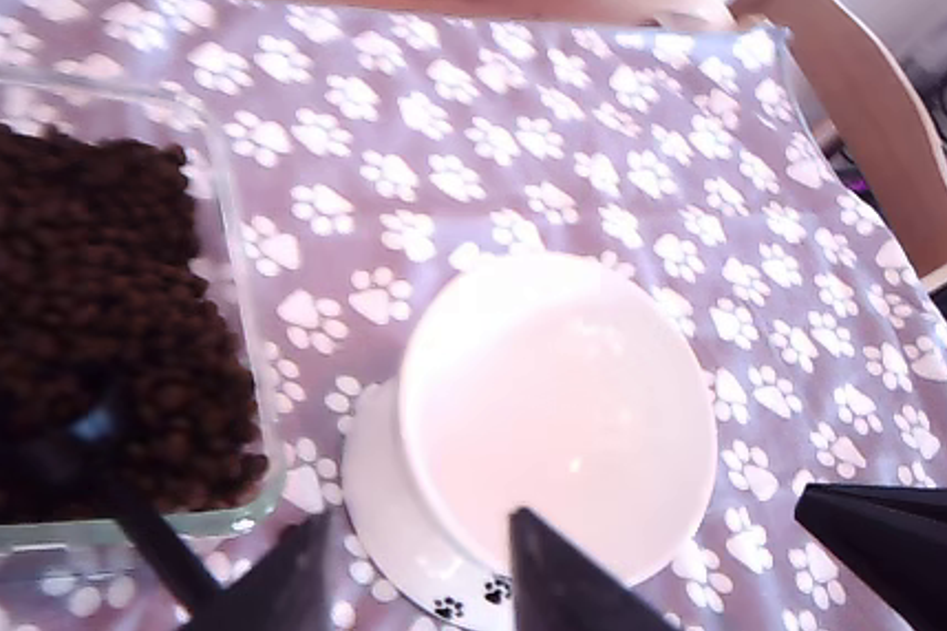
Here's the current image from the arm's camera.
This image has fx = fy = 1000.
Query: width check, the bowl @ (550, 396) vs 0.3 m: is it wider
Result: No
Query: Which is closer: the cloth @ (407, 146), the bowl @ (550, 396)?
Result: The bowl
